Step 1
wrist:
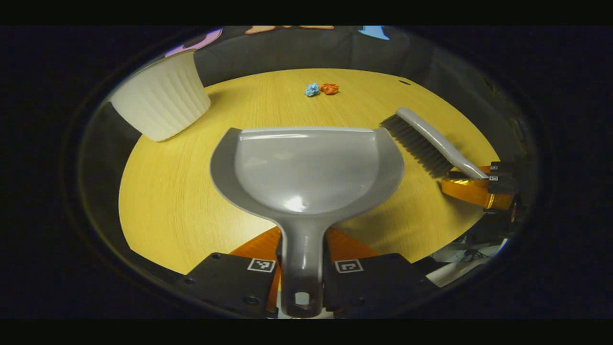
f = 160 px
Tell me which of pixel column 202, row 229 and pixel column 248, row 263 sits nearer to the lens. Pixel column 248, row 263 is closer to the camera.
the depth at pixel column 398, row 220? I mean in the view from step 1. Approximately 14.8 cm.
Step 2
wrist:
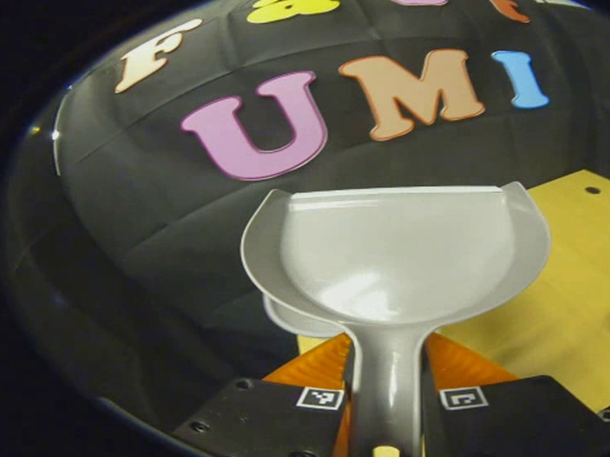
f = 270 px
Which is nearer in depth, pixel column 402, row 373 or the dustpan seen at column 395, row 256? That would be pixel column 402, row 373.
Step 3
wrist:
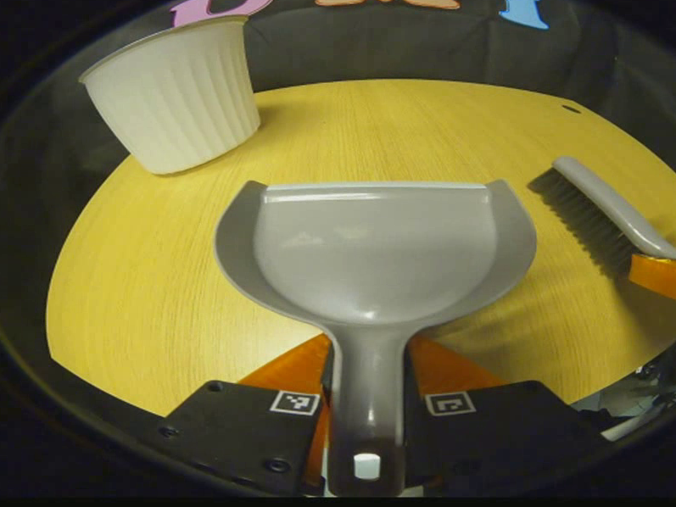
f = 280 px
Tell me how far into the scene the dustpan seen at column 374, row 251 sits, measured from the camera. Looks like 15.6 cm.
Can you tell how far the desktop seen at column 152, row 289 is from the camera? Close to 16.2 cm.
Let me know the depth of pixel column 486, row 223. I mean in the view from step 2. It's roughly 14.0 cm from the lens.
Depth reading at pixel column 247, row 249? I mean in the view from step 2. Somewhere near 15.5 cm.
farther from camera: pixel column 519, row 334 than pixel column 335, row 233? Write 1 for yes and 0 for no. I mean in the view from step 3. 0
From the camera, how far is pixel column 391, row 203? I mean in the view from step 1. 16.1 cm from the camera.
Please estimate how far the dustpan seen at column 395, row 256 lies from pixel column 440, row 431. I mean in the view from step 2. approx 12.0 cm
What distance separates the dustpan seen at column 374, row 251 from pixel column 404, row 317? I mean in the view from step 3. Somewhere around 4.8 cm.
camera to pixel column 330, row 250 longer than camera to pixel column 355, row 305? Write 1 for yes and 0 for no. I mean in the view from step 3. 1
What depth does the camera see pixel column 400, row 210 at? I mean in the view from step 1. Approximately 15.5 cm.
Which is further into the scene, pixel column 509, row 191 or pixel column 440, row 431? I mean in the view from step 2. Pixel column 509, row 191 is more distant.
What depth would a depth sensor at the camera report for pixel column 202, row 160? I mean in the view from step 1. That's 19.6 cm.
